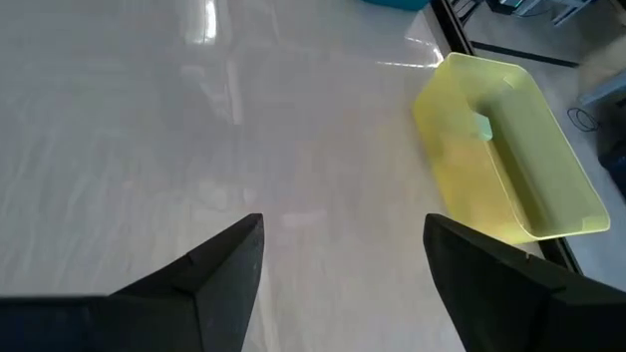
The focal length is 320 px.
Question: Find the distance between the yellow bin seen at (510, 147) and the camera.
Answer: 37.0 cm

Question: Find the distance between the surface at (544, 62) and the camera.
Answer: 267.8 cm

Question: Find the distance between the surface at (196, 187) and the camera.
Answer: 23.0 cm

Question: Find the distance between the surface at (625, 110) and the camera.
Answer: 283.4 cm

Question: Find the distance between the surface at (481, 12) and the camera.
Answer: 263.0 cm

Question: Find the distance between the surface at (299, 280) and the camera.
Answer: 23.0 cm

